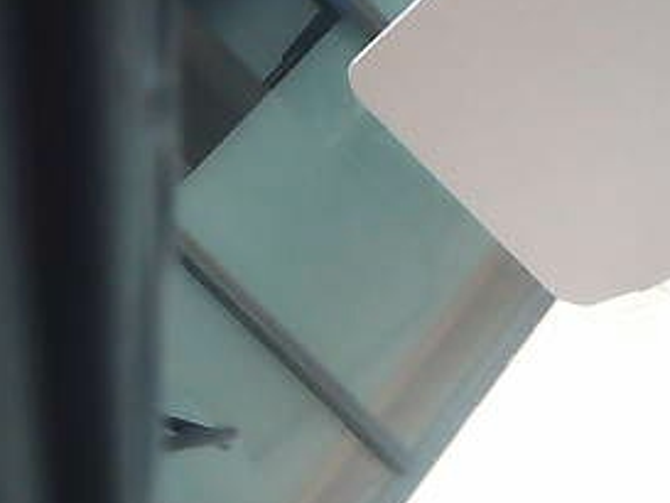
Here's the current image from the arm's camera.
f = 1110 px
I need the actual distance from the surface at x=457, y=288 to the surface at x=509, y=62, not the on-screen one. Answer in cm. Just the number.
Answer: 324
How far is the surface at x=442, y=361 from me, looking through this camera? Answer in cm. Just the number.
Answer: 410
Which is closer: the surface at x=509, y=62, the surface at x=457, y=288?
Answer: surface at x=509, y=62
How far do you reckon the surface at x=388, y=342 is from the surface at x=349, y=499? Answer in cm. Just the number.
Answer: 58
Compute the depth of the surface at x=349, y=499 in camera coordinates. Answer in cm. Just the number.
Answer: 400
